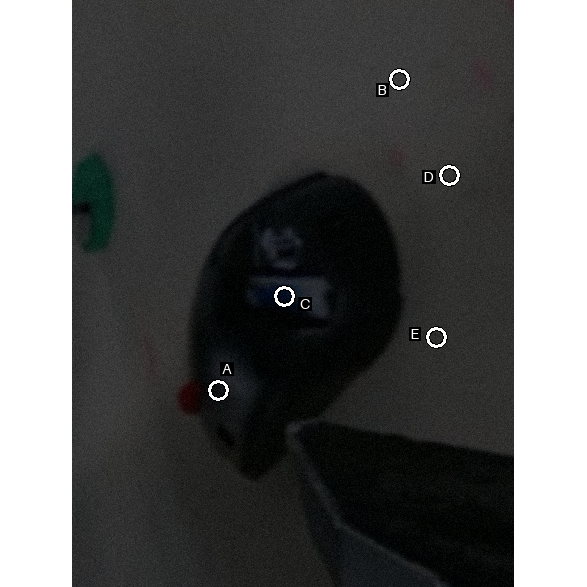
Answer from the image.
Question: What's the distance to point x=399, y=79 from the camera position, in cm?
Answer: 21.4 centimeters

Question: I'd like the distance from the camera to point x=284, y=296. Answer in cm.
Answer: 23.1 centimeters

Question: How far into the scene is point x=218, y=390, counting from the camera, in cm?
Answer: 25.5 centimeters

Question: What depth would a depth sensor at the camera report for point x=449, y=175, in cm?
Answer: 20.3 centimeters

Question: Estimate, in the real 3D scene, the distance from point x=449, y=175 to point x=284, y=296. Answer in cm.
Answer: 5.9 centimeters

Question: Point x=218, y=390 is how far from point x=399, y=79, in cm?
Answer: 11.1 centimeters

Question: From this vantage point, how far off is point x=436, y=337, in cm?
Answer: 21.2 centimeters

